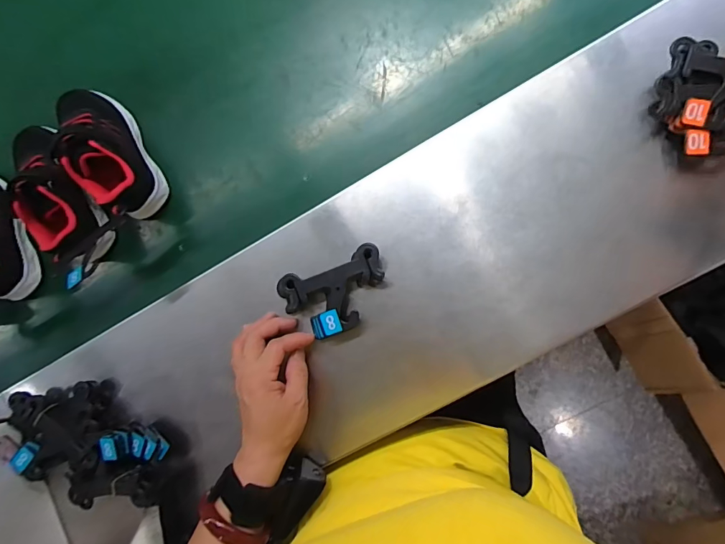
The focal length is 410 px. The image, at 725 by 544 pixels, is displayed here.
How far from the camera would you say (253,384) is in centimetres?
37.2

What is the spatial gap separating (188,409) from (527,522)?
1.186ft

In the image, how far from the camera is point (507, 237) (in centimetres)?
39.7

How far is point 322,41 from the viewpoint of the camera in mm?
464

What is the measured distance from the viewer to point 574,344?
3.370ft

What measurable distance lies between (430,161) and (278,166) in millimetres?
171

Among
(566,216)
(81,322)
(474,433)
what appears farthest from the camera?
(81,322)

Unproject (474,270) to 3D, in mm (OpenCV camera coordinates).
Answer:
(111, -1, 401)

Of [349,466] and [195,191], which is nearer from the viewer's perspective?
[349,466]

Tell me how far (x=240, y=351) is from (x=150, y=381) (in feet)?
0.47

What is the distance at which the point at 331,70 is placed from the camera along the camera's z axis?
1.512ft

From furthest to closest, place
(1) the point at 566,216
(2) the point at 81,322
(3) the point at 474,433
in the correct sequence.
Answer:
(2) the point at 81,322 → (3) the point at 474,433 → (1) the point at 566,216

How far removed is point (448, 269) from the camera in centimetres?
40.8

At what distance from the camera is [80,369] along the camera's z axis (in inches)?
18.54

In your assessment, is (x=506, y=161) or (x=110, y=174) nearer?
(x=506, y=161)

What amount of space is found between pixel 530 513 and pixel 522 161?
0.30 metres

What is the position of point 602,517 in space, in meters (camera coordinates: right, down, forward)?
(0.593, 0.607, 1.006)

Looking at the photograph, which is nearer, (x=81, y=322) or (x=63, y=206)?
(x=63, y=206)

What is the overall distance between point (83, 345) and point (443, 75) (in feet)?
1.68

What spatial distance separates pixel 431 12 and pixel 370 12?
69 mm

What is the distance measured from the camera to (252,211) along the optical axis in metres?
0.47

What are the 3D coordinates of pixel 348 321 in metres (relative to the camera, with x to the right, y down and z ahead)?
(-0.014, 0.049, 0.402)

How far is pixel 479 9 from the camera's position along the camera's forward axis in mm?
440
